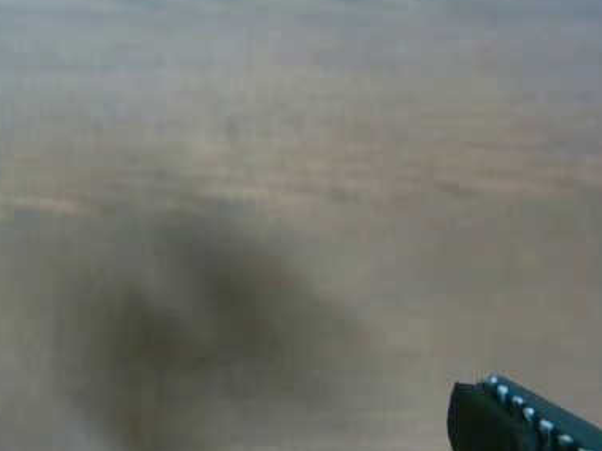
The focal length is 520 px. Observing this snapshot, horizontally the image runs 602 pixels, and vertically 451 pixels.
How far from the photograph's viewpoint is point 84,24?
1.426 ft

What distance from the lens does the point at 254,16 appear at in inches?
18.48

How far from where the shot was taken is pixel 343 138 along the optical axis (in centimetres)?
40.5

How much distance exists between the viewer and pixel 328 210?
14.47 inches

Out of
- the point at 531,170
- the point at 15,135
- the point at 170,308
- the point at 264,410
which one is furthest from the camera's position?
the point at 531,170

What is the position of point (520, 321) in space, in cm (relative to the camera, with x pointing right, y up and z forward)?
(13.4, -6.0, 34.5)

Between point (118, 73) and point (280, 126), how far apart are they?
142 mm

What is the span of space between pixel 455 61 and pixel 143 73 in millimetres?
268

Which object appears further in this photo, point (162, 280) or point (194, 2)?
point (194, 2)

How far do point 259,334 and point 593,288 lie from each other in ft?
0.728

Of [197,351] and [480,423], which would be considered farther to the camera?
[197,351]

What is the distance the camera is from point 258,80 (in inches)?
16.79

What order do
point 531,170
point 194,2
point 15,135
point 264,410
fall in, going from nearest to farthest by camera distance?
1. point 264,410
2. point 15,135
3. point 531,170
4. point 194,2

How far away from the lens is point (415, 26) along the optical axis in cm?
49.0

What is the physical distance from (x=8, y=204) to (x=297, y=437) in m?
0.243

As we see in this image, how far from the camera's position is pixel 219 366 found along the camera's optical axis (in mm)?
298

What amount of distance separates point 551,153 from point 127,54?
34.9cm

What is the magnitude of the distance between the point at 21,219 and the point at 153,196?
3.58 inches

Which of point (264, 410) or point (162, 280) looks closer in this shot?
point (264, 410)

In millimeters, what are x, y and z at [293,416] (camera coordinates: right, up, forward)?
(-6, -107, 290)

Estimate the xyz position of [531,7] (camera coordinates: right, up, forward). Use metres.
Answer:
(0.216, 0.209, 0.528)

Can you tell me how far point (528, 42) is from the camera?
19.58 inches

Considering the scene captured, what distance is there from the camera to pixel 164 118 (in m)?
0.391
